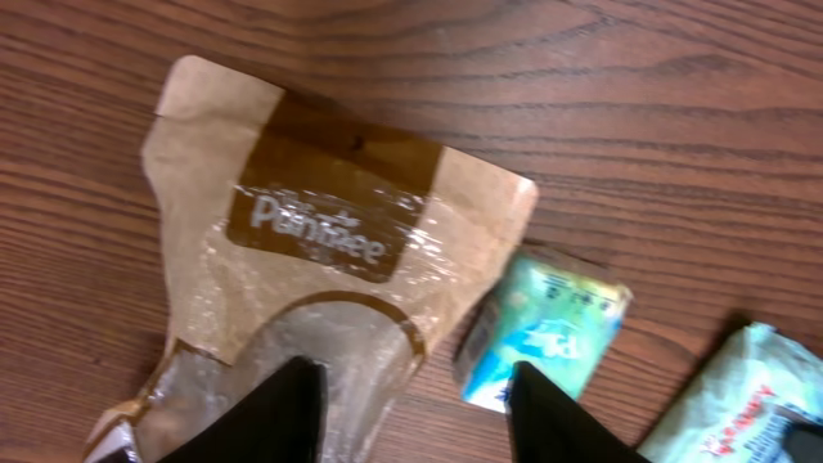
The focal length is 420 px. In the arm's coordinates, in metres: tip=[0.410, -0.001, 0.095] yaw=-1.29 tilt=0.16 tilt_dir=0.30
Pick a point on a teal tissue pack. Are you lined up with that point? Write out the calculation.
Teal tissue pack: at (553, 309)
Spot straight below the gripper: (411, 257)
Offset right in the picture ≈ 0.059 m
Offset up in the picture ≈ -0.019 m
Picture right, in the arm's axes = (cos(yaw), sin(yaw)) = (cos(-1.29), sin(-1.29)) = (0.277, -0.961)
Picture up, in the arm's axes = (-sin(yaw), cos(yaw)) = (0.961, 0.277)
Move = offset right × picture right + offset up × picture up = 0.059 × (0.277, -0.961) + (-0.019) × (0.961, 0.277) = (-0.002, -0.062) m
Goal = tip + move = (0.410, -0.001) + (-0.002, -0.062) = (0.408, -0.063) m
Length of the move = √((-0.002)² + (-0.062)²) = 0.062 m
Lined up (within 0.02 m)? 0.062 ≥ 0.02, so no
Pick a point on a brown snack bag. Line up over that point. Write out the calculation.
Brown snack bag: at (343, 226)
Spot straight below the gripper: (411, 257)
Offset right in the picture ≈ -0.026 m
Offset up in the picture ≈ 0.013 m
Picture right, in the arm's axes = (cos(yaw), sin(yaw)) = (cos(-1.29), sin(-1.29)) = (0.277, -0.961)
Picture up, in the arm's axes = (-sin(yaw), cos(yaw)) = (0.961, 0.277)
Move = offset right × picture right + offset up × picture up = -0.026 × (0.277, -0.961) + 0.013 × (0.961, 0.277) = (0.005, 0.029) m
Goal = tip + move = (0.410, -0.001) + (0.005, 0.029) = (0.415, 0.028) m
Length of the move = √(0.005² + 0.029²) = 0.029 m
Lined up already (within 0.02 m)? 0.029 ≥ 0.02, so no
